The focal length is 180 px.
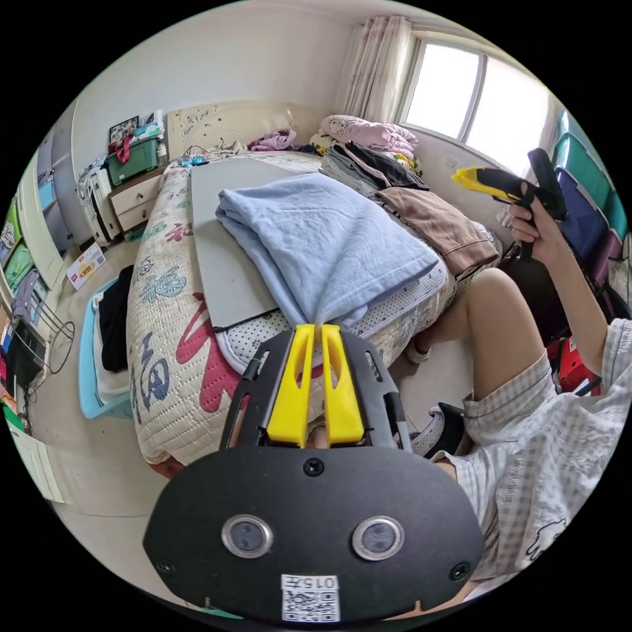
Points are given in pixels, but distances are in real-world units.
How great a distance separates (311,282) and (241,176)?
32.45 inches

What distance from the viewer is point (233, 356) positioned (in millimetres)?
195

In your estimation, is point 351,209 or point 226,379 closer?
point 226,379

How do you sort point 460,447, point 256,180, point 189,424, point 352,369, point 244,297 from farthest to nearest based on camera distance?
1. point 256,180
2. point 460,447
3. point 244,297
4. point 189,424
5. point 352,369

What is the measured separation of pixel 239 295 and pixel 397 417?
245mm

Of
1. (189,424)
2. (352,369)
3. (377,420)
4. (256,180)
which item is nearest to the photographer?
(377,420)

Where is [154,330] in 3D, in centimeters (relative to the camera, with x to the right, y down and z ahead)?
(-23.5, 1.2, 20.1)

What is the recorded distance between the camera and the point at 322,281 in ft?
0.813

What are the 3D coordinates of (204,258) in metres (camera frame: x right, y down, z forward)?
(-0.209, -0.115, 0.288)

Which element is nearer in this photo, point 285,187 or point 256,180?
point 285,187

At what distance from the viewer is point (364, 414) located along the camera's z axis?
0.067 metres

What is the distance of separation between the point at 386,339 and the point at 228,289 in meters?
0.288

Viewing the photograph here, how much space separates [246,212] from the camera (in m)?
0.313

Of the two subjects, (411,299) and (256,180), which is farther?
(256,180)

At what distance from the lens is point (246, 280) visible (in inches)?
10.53

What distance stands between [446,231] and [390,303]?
1.469 ft

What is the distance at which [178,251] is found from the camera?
0.313 metres

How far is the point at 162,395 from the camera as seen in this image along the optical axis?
159 millimetres

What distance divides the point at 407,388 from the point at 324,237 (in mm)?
787

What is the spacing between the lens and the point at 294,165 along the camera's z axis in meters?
0.948

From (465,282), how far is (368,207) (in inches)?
19.73

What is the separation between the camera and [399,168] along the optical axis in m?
0.629

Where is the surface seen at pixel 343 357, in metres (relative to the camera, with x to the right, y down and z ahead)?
(0.013, 0.018, 0.095)
